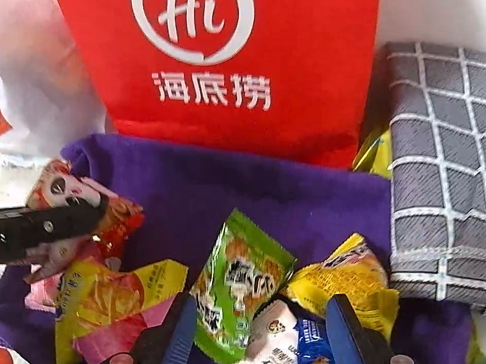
**How big is the green packet @ (x=240, y=280) along its longest side? Tell me briefly.**
Along its longest axis, the green packet @ (x=240, y=280) measures 3.2 in.

**Quick one: is the green packet @ (x=240, y=280) under 3.1 in wide? (Y/N)**
Y

**What distance is there between the red paper bag @ (x=224, y=11) and the purple towel @ (x=233, y=198)? Answer in a sentence.**
The estimated distance from the purple towel @ (x=233, y=198) to the red paper bag @ (x=224, y=11) is 5.7 in.

**What's the distance to the red paper bag @ (x=224, y=11) from the camera position? Answer in a sentence.**
The image puts the red paper bag @ (x=224, y=11) at a depth of 6.3 in.

**Taking depth into account, what's the distance between the yellow packet @ (x=343, y=275) and the yellow-pink packet @ (x=104, y=302)? Reply in plain English.**
Straight-line distance, the yellow packet @ (x=343, y=275) to the yellow-pink packet @ (x=104, y=302): 5.4 in.

